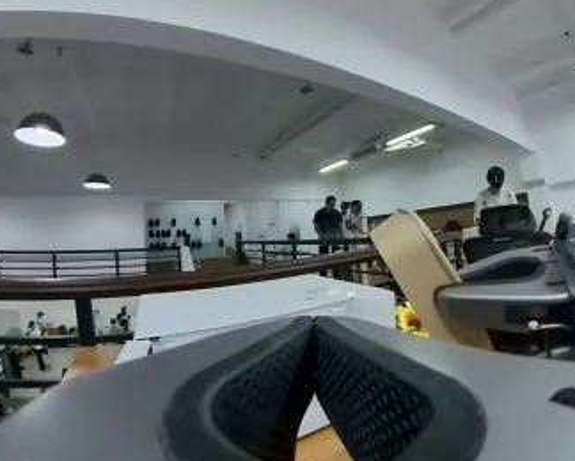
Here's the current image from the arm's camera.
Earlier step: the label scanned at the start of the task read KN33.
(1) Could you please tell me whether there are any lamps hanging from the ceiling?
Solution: Yes, there are.
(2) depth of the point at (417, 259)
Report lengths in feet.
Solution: 0.7
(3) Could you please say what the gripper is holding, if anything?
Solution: It doesn't appear to be holding anything.
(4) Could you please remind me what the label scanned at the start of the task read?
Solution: It read KN33.
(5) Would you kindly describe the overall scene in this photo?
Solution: The photo shows the upper level of a large indoor space with white walls, dark railings and ceiling lights. A few people are standing in the background, and a lower floor is visible on the left. In the foreground are the gripper's dark textured fingers, with a white surface beyond them and a tan panel and grey equipment to the right.
